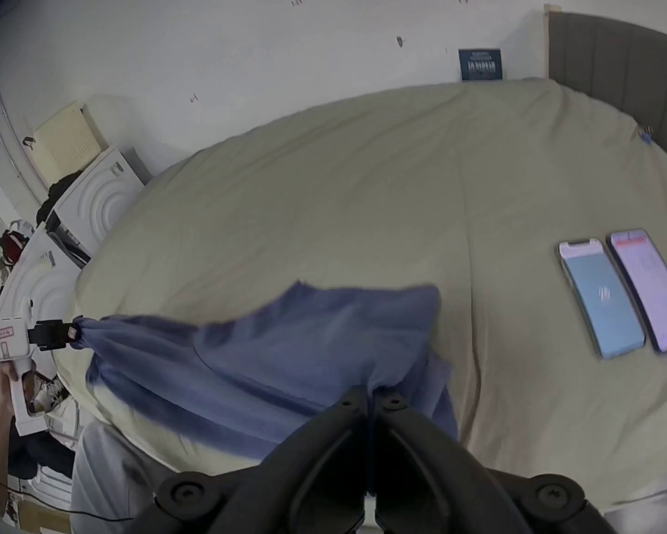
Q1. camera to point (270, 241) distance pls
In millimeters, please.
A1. 399mm

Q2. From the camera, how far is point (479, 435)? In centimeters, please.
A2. 15.4cm

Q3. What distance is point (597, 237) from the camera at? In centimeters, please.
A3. 20.3cm

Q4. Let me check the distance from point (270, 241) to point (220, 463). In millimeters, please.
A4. 310mm

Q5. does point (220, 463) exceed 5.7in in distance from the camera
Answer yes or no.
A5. Yes

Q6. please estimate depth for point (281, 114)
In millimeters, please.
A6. 1074mm

